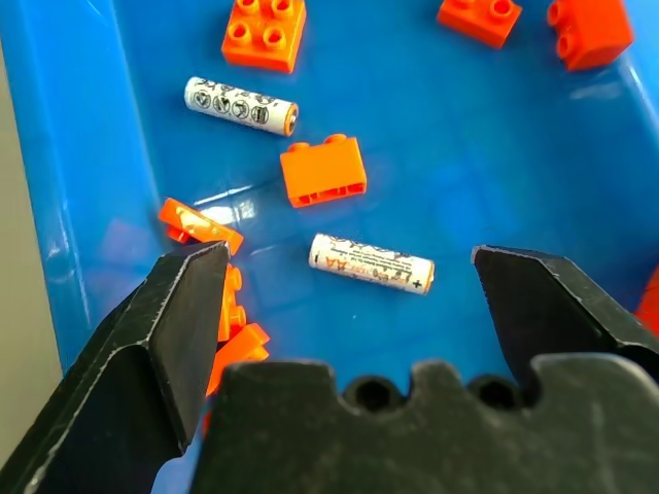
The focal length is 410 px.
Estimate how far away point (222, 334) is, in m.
0.144
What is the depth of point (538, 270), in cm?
7.4
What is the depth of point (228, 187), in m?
0.170
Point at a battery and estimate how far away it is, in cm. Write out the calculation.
Position in the image: (346, 257)
Edges: (311, 249), (432, 279)
Size in pixels = √((432 − 311)² + (279 − 249)²) = 125 px
True size ≈ 4.7 cm
Depth = focal length × true size ÷ size in pixels = 410 × 4.7 ÷ 125 = 15.4 cm
